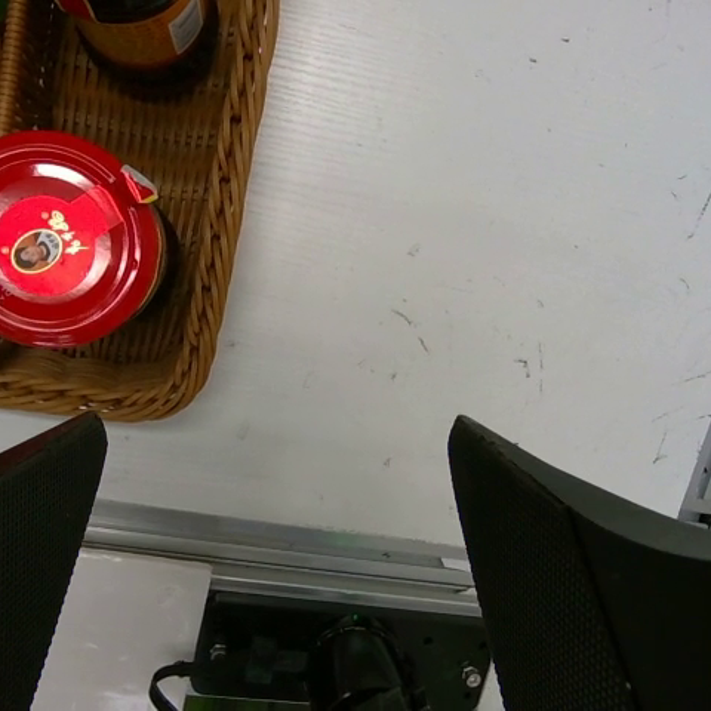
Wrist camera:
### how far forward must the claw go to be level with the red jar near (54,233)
0.059 m more.

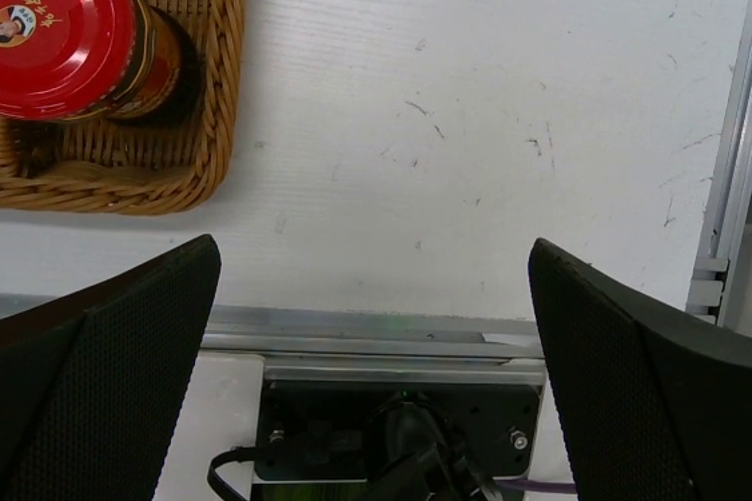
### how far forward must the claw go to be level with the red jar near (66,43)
0.062 m more.

